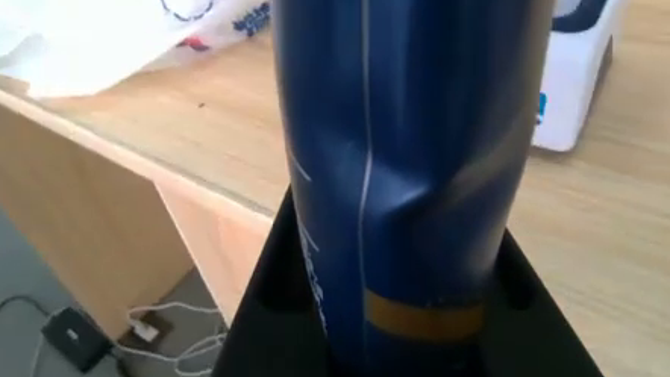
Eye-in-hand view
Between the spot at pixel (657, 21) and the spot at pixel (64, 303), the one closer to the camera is the spot at pixel (657, 21).
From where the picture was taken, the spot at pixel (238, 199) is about 247 millimeters away.
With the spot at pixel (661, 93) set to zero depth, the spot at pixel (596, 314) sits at -83 millimeters.
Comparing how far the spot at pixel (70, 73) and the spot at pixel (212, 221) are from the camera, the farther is the spot at pixel (70, 73).
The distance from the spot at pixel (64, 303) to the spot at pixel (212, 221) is 1359 millimeters.
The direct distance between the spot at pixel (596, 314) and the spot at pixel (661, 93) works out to 150 millimeters.
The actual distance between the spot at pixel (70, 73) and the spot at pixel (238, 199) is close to 170 millimeters.
